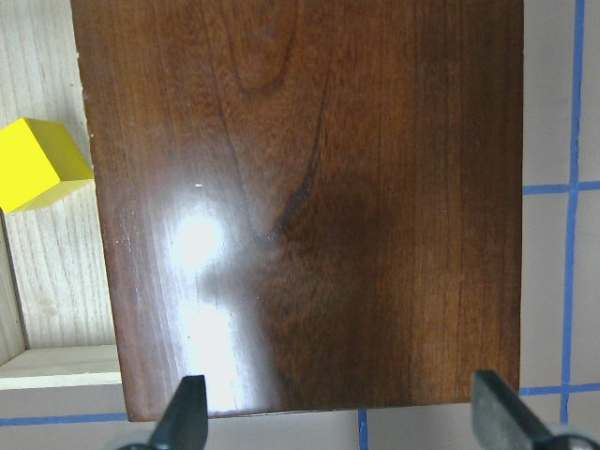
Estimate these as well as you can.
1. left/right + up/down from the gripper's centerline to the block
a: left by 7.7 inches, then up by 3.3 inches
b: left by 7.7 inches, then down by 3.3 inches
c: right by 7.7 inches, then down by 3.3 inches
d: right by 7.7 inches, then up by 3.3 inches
a
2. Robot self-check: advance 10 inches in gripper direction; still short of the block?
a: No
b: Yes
a
